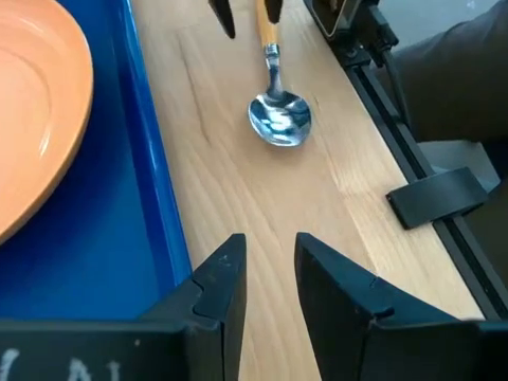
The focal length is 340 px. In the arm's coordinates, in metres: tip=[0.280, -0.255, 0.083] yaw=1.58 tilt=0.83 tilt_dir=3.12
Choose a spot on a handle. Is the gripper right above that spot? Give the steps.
Handle: pixel (270, 37)
Spot straight below the gripper: (249, 308)
Offset right in the image ≈ 0.020 m
Offset up in the image ≈ 0.207 m
Image right, in the arm's axes = (cos(yaw), sin(yaw)) = (cos(1.58), sin(1.58)) = (-0.009, 1.000)
Image up, in the arm's axes = (-sin(yaw), cos(yaw)) = (-1.000, -0.009)
Move = offset right × image right + offset up × image up = 0.020 × (-0.009, 1.000) + 0.207 × (-1.000, -0.009) = (-0.207, 0.018) m
New position = tip + move = (0.280, -0.255) + (-0.207, 0.018) = (0.073, -0.237) m
Distance to move = √((-0.207)² + 0.018²) = 0.208 m
Lined up (within 0.02 m)? 0.208 ≥ 0.02, so no
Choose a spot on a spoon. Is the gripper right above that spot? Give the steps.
Spoon: pixel (279, 114)
Spot straight below the gripper: (249, 308)
Offset right in the image ≈ 0.022 m
Offset up in the image ≈ 0.127 m
Image right, in the arm's axes = (cos(yaw), sin(yaw)) = (cos(1.58), sin(1.58)) = (-0.009, 1.000)
Image up, in the arm's axes = (-sin(yaw), cos(yaw)) = (-1.000, -0.009)
Move = offset right × image right + offset up × image up = 0.022 × (-0.009, 1.000) + 0.127 × (-1.000, -0.009) = (-0.127, 0.021) m
New position = tip + move = (0.280, -0.255) + (-0.127, 0.021) = (0.153, -0.234) m
Distance to move = √((-0.127)² + 0.021²) = 0.129 m
Lined up (within 0.02 m)? 0.129 ≥ 0.02, so no
